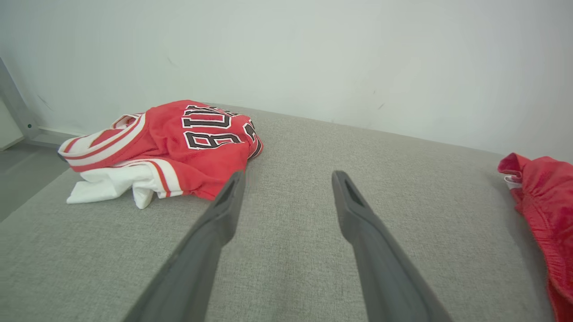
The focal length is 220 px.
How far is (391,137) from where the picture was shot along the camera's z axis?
16.12 inches

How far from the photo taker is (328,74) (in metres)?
0.55

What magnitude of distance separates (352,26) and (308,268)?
50.9 centimetres

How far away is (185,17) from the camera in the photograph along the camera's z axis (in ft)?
1.65

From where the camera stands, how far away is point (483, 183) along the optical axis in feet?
1.03

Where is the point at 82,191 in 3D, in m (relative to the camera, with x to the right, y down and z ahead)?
(-0.202, 0.037, 0.212)

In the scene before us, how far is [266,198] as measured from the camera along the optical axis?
233 mm

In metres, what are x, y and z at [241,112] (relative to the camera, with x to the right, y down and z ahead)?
(-0.083, -0.080, 0.422)

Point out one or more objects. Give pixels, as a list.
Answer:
- garment (541, 192)

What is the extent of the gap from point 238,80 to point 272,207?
44.0cm

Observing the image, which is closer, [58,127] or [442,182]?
[442,182]

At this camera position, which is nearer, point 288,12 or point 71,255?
point 71,255

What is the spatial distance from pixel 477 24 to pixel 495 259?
522mm

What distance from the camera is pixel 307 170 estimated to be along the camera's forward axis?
27.7cm

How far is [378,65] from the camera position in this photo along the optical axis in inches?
20.80

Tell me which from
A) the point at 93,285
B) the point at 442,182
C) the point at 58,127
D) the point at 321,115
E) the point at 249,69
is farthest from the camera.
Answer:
the point at 58,127

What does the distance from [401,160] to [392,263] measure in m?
0.31

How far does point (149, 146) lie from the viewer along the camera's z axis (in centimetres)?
23.9
